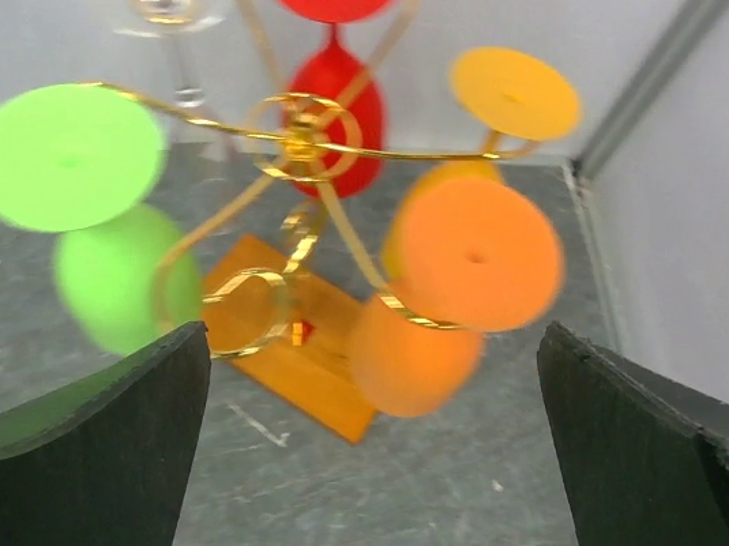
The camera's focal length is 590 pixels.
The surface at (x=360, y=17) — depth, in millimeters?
The camera is 317 mm from the surface at (x=360, y=17).

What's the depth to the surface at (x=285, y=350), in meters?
The surface at (x=285, y=350) sits about 0.562 m away.

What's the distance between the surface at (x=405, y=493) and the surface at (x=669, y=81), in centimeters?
About 49.5 cm, straight-line.

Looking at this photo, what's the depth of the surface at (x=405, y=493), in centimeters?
Estimated at 53.5 cm.

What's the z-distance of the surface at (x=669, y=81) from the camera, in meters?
Around 0.602 m.

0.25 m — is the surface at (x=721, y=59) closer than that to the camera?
No.

